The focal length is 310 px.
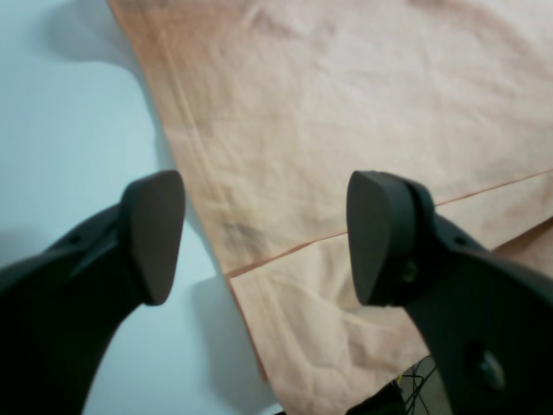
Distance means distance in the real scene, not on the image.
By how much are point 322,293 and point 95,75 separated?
0.648ft

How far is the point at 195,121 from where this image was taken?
0.640ft

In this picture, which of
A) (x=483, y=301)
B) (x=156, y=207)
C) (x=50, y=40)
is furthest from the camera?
(x=50, y=40)

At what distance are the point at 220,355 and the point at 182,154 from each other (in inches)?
5.37

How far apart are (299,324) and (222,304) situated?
5.3cm

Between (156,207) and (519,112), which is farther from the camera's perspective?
(519,112)

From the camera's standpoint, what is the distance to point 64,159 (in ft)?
0.630

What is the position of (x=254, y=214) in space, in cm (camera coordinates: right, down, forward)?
(-1.4, 0.5, 20.3)

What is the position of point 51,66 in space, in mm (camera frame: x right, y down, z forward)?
(-136, -85, 187)

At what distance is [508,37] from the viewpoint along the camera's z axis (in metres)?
0.217

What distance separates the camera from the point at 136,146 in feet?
0.639

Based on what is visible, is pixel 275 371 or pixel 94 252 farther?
pixel 275 371

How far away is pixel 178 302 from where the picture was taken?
206 millimetres

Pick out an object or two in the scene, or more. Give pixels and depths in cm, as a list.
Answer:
- t-shirt (359, 104): 20.5 cm

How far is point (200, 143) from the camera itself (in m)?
0.196

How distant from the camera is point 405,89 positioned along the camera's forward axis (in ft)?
0.685

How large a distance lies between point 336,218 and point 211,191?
8.3cm

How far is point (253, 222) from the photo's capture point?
0.665ft
